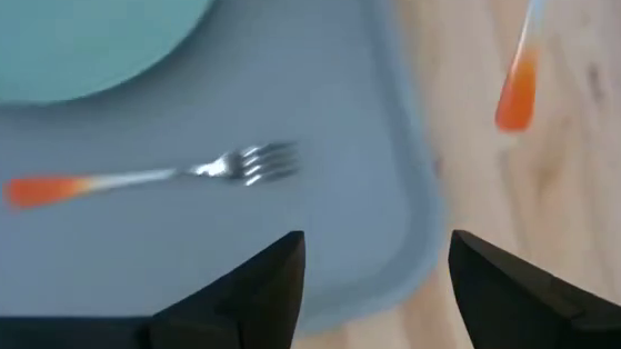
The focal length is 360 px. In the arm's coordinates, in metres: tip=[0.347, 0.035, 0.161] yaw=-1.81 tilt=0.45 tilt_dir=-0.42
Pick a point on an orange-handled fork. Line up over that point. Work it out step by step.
Orange-handled fork: at (516, 103)
Spot straight below the gripper: (340, 228)
Gap right in the image ≈ 0.145 m
Gap up in the image ≈ 0.102 m
Image right, in the arm's axes = (cos(yaw), sin(yaw)) = (cos(-1.81), sin(-1.81)) = (-0.237, -0.972)
Image up, in the arm's axes = (-sin(yaw), cos(yaw)) = (0.972, -0.237)
Move = gap right × image right + gap up × image up = 0.145 × (-0.237, -0.972) + 0.102 × (0.972, -0.237) = (0.065, -0.165) m
New position = tip + move = (0.347, 0.035) + (0.065, -0.165) = (0.412, -0.130) m
Distance to move = √(0.065² + (-0.165)²) = 0.177 m
Lined up before the move (within 0.02 m)? 0.177 ≥ 0.02, so no
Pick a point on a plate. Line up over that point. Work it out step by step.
Plate: at (77, 35)
Spot straight below the gripper: (340, 228)
Gap right in the image ≈ -0.189 m
Gap up in the image ≈ 0.137 m
Image right, in the arm's axes = (cos(yaw), sin(yaw)) = (cos(-1.81), sin(-1.81)) = (-0.237, -0.972)
Image up, in the arm's axes = (-sin(yaw), cos(yaw)) = (0.972, -0.237)
Move = gap right × image right + gap up × image up = -0.189 × (-0.237, -0.972) + 0.137 × (0.972, -0.237) = (0.178, 0.151) m
New position = tip + move = (0.347, 0.035) + (0.178, 0.151) = (0.525, 0.186) m
Distance to move = √(0.178² + 0.151²) = 0.233 m
Lined up before the move (within 0.02 m)? 0.233 ≥ 0.02, so no
